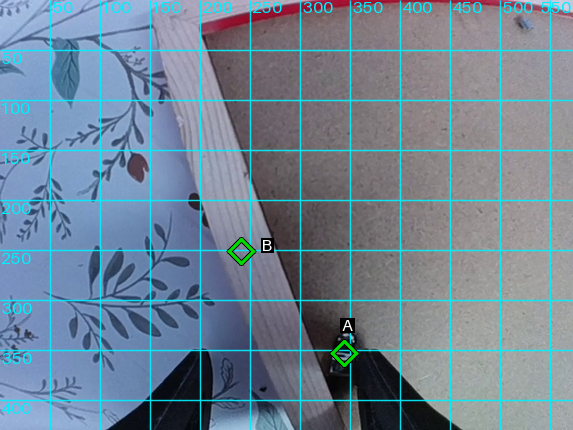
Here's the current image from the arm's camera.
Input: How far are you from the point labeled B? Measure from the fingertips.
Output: 4.3 cm
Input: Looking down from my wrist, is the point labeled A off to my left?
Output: No
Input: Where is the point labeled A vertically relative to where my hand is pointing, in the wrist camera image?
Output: Up 0.3 cm
